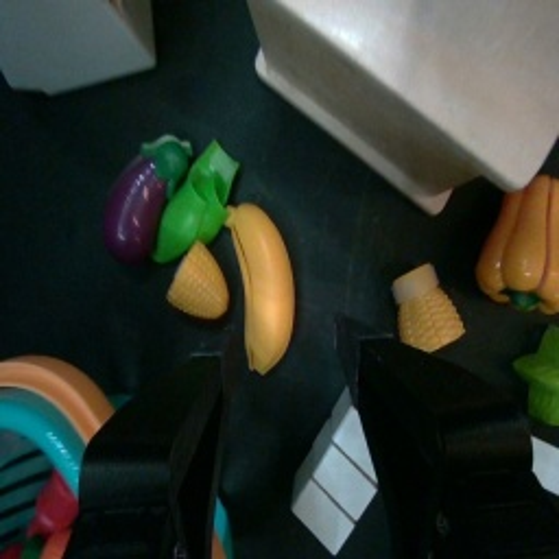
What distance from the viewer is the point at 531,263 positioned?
19.1 centimetres

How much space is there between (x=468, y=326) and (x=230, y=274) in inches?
6.71

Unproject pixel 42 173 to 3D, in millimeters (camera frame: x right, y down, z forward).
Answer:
(-196, -67, 280)

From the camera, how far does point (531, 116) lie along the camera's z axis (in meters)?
0.134

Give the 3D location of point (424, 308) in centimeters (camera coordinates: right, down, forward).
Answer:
(9.0, 1.3, 21.3)

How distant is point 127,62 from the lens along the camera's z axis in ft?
0.760

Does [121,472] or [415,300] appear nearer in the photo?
[121,472]

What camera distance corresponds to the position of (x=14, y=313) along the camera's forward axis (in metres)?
0.290

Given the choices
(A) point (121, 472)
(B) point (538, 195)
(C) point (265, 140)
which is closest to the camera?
(A) point (121, 472)

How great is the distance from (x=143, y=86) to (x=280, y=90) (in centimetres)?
11.0

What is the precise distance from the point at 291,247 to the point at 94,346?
0.567 feet

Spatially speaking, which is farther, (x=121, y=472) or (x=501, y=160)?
(x=501, y=160)

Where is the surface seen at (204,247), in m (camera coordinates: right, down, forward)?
(-0.053, -0.018, 0.238)

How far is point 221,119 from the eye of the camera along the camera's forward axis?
0.835ft

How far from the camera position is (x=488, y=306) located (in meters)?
0.232

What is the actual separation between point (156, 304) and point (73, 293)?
74mm

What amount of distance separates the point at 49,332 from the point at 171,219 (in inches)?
5.69

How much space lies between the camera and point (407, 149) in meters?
0.186

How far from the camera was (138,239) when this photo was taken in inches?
9.15

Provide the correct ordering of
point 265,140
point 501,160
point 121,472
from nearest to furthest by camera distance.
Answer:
point 121,472
point 501,160
point 265,140

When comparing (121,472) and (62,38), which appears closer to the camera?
(121,472)

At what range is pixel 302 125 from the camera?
24.6 cm

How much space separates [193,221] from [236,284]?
0.048m
